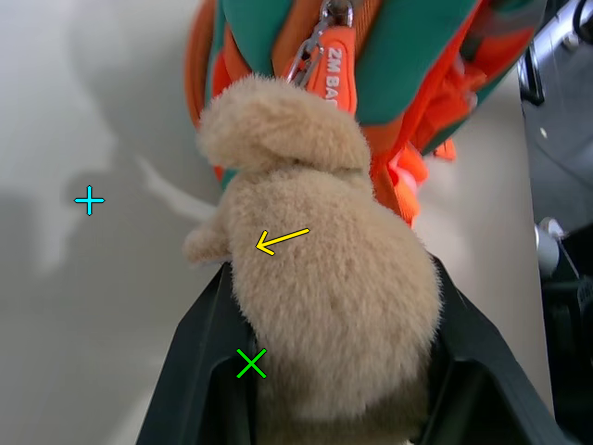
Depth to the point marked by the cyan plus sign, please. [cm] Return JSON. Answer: {"estimate_cm": 17.3}
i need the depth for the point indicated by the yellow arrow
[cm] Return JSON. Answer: {"estimate_cm": 6.5}
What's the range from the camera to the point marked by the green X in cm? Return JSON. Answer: {"estimate_cm": 5.9}
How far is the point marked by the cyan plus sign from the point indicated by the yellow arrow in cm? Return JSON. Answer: {"estimate_cm": 14.2}
